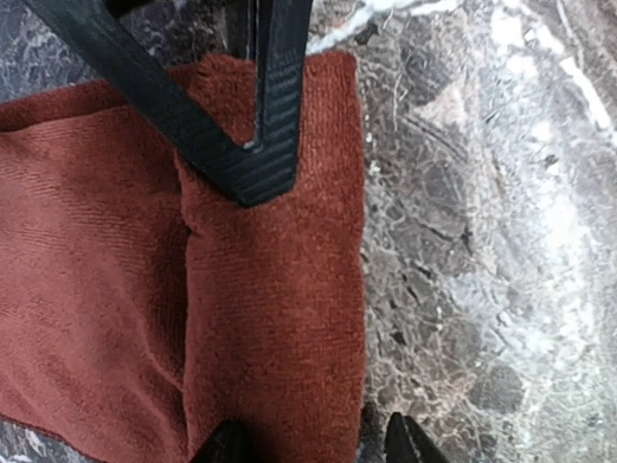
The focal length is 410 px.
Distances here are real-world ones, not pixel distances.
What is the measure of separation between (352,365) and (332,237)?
0.032 metres

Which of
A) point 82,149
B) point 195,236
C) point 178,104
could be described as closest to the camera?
point 178,104

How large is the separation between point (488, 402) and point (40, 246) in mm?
155

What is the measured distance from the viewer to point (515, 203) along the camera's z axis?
0.342 feet

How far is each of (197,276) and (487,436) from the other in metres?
0.098

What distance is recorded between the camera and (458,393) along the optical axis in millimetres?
108

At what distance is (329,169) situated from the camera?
100 mm

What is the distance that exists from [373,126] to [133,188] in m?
0.074

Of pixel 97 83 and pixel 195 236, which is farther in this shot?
pixel 97 83

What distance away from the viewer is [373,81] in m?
0.112

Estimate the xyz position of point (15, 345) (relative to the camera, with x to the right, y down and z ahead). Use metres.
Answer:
(-0.115, 0.046, 0.128)

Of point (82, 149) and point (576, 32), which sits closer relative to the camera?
point (576, 32)

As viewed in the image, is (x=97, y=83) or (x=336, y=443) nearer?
(x=336, y=443)

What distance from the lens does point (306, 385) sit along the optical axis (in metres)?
0.091

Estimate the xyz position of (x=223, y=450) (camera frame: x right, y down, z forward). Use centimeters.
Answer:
(-1.8, 4.6, 7.6)

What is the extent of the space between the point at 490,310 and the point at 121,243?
0.359 ft

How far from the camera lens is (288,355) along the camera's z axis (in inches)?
3.61

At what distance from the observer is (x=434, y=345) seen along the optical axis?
110 millimetres

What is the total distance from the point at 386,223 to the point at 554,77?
0.069 m

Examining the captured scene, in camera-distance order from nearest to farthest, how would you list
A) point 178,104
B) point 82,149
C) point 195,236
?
point 178,104
point 195,236
point 82,149

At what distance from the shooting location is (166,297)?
0.367ft

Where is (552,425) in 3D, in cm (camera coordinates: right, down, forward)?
(7.6, 6.1, 10.1)

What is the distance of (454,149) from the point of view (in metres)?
0.108
